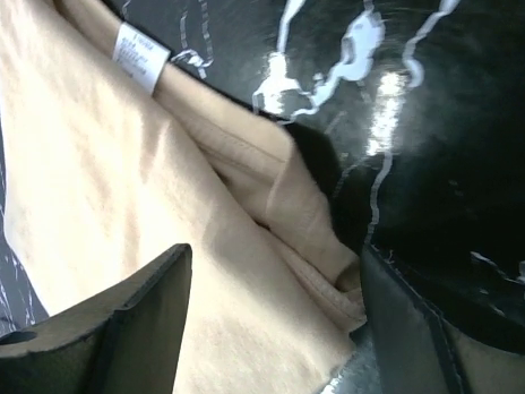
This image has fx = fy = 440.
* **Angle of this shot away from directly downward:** 46°
